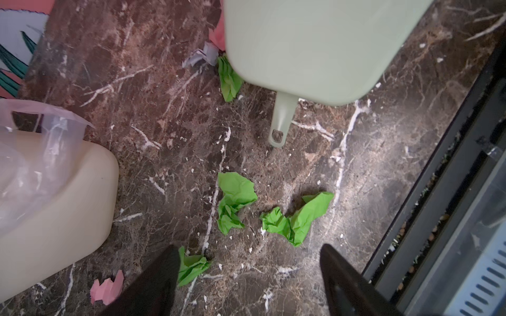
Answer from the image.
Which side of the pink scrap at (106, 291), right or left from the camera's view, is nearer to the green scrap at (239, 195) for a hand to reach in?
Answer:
right
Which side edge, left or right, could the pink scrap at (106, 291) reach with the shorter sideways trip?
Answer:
left
